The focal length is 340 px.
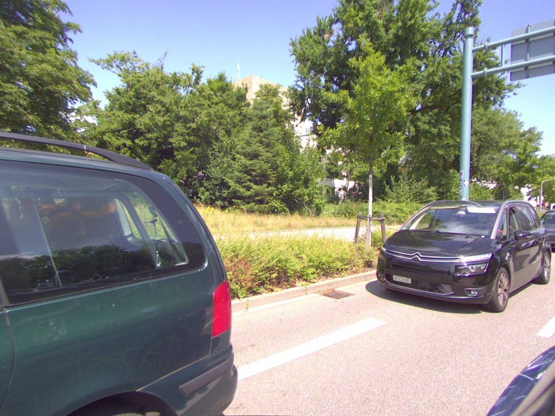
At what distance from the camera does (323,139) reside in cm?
912

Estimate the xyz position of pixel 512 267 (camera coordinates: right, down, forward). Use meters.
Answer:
(3.61, 0.88, 5.58)

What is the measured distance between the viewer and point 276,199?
20.1m

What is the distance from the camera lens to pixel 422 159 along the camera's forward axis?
3873 centimetres

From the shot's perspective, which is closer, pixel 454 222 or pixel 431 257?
pixel 431 257

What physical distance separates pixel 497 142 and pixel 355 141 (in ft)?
119

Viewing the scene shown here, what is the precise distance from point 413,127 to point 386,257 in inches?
778

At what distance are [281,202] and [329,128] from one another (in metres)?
11.1

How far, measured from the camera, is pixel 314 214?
2024 cm

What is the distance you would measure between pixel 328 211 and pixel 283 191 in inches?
175

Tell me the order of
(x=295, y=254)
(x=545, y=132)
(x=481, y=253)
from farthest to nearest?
(x=545, y=132) → (x=295, y=254) → (x=481, y=253)

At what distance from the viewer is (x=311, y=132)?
9237 millimetres

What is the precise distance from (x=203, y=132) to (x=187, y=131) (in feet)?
8.45

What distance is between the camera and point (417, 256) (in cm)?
539

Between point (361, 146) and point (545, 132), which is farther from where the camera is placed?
point (545, 132)

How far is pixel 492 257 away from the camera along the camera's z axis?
16.2 feet

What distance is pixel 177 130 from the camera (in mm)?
21420

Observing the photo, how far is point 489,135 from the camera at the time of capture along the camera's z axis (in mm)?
32867

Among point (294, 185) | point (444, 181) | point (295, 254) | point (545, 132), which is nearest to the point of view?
point (295, 254)

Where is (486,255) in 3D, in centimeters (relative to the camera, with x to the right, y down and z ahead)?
(297, 65, 514)

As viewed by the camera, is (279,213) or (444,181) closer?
(279,213)

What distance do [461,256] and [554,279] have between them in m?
3.89

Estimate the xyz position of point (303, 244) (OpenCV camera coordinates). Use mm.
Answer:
(512, 689, 6824)
